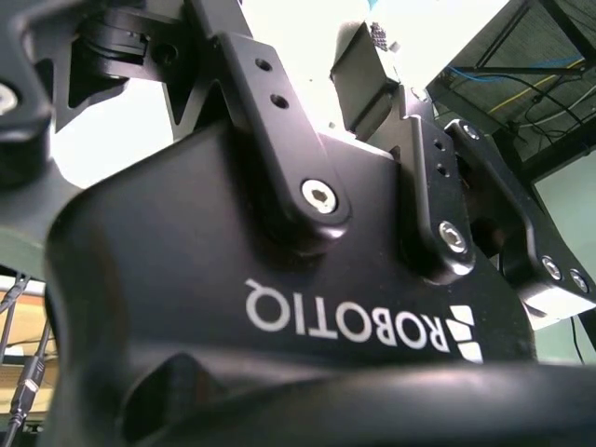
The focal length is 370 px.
From the viewpoint of this photo, point (x=176, y=18) is 0.11 m away.
The distance between the lens and point (x=453, y=155) is 0.11 m.
Checking point (x=163, y=39) against point (x=222, y=187), the farther from the camera turns out to be point (x=163, y=39).
The distance from the camera to point (x=507, y=24) is 0.98 m.
Point (x=515, y=267) lies at a distance from point (x=507, y=24) of about 1.14 m.
The range from the camera to point (x=337, y=228) is 0.07 m.
